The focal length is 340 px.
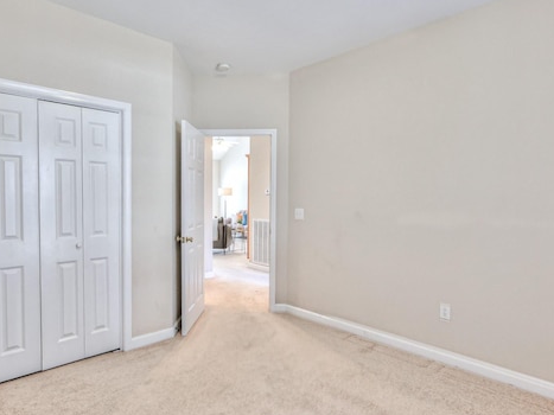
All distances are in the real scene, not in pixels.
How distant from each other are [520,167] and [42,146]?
11.1ft

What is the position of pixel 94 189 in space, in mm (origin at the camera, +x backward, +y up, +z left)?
(-2666, 148, 1474)

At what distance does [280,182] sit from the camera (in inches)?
155

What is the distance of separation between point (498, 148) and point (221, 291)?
362cm

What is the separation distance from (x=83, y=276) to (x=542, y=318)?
3300 mm

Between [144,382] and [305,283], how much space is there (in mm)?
1956

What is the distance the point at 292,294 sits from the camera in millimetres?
3925

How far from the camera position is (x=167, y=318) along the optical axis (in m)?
3.12

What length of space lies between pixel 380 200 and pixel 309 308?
1428 mm

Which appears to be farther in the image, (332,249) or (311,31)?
(332,249)

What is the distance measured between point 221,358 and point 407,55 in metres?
2.96

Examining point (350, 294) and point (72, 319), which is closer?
point (72, 319)

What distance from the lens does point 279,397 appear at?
2223 millimetres

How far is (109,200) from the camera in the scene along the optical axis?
275 centimetres

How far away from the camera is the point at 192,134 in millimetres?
3330

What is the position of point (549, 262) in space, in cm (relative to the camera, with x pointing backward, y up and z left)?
(-237, -36, -177)

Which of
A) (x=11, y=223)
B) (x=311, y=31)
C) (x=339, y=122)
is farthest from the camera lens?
(x=339, y=122)

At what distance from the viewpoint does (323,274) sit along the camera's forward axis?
3.65 metres

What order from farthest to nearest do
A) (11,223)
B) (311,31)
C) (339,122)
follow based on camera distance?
1. (339,122)
2. (311,31)
3. (11,223)

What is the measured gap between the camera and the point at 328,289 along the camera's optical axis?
11.8 feet

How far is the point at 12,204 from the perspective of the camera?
2267 millimetres

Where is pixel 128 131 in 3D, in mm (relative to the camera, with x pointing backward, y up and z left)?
(-2802, 643, 1252)

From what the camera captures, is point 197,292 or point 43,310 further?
point 197,292
